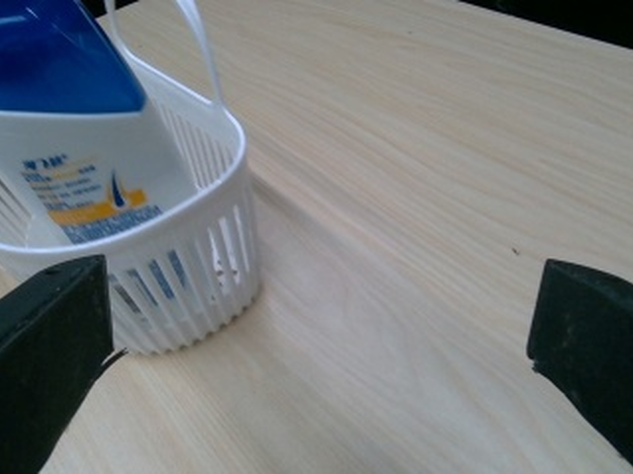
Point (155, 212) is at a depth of 0.16 metres.
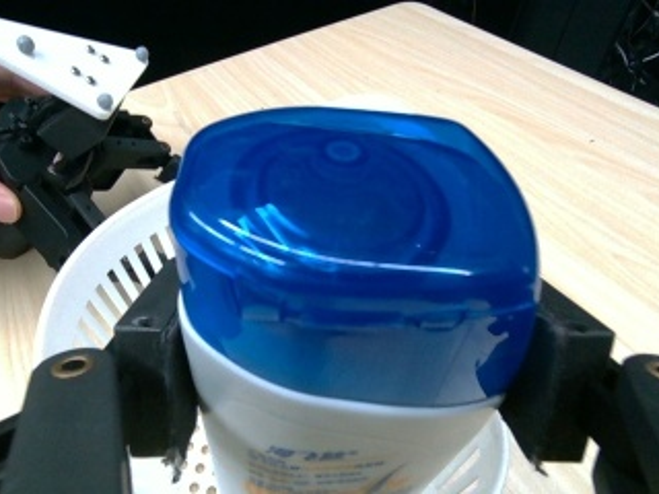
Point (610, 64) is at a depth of 1.22 metres.
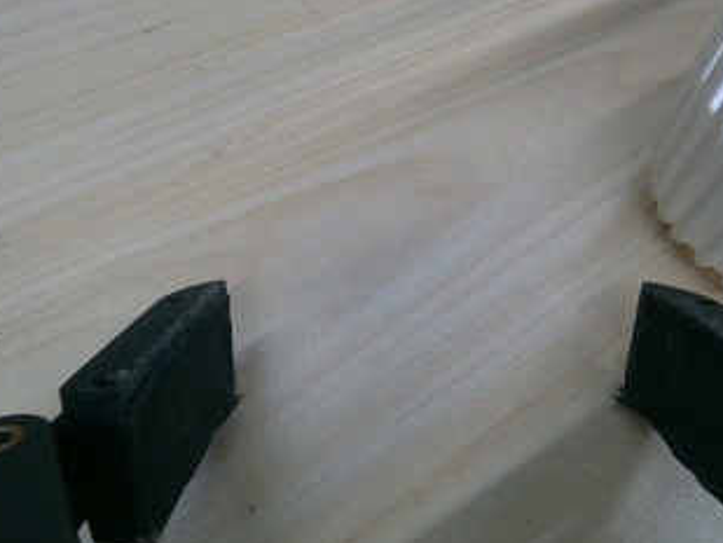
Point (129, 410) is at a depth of 0.06 metres.
